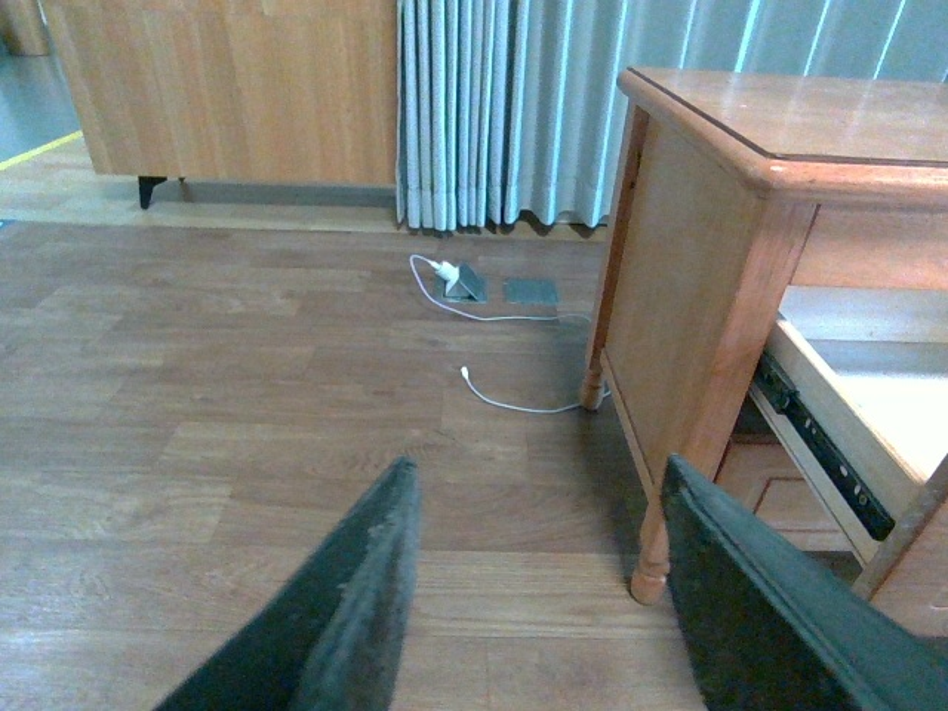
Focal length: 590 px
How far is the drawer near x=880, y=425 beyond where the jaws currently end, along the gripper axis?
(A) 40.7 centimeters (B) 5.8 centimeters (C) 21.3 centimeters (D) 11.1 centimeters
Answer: (C) 21.3 centimeters
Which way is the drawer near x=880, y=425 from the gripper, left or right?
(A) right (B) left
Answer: (A) right
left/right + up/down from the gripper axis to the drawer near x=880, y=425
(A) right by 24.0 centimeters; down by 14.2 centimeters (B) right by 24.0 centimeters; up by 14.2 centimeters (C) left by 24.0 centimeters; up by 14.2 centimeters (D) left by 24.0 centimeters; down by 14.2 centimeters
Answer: (A) right by 24.0 centimeters; down by 14.2 centimeters
